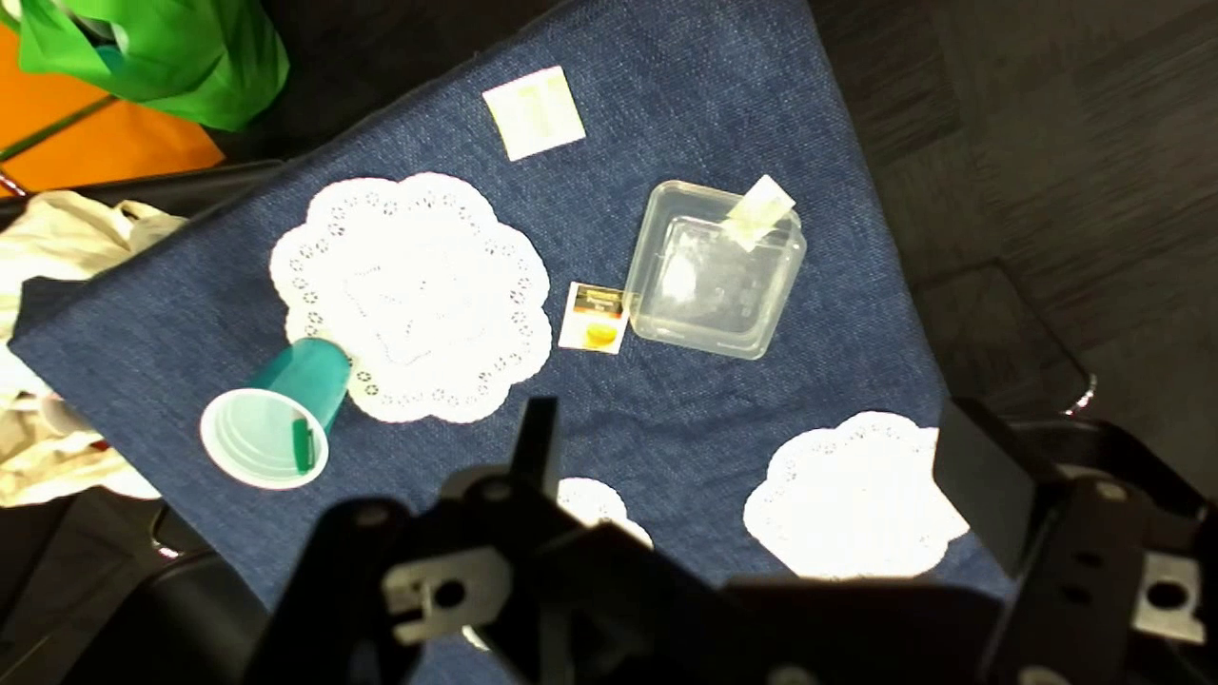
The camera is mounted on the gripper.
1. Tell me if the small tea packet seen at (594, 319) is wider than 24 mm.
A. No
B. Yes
B
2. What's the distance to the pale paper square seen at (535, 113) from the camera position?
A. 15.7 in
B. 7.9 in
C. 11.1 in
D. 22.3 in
D
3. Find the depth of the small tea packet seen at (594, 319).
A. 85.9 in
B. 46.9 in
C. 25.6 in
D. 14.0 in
C
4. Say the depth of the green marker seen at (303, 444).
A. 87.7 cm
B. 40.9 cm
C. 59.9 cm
C
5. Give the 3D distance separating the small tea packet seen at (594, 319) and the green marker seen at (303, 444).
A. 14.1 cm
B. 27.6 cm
B
